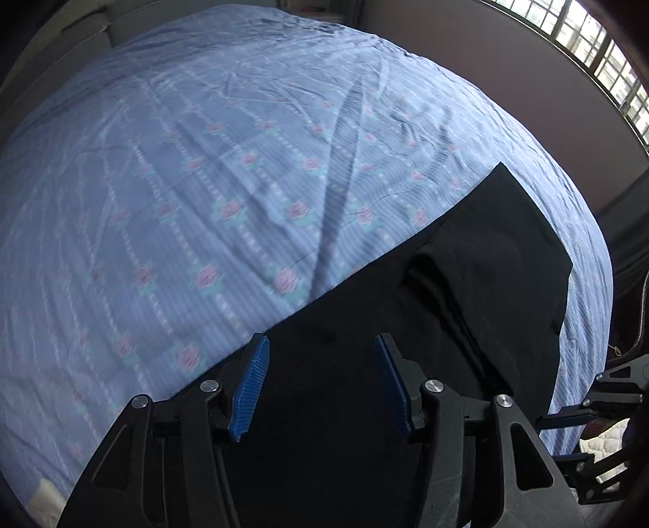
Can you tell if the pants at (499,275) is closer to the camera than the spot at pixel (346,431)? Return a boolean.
False
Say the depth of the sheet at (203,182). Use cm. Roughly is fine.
23 cm.
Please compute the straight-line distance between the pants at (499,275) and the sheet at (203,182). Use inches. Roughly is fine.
13 in.
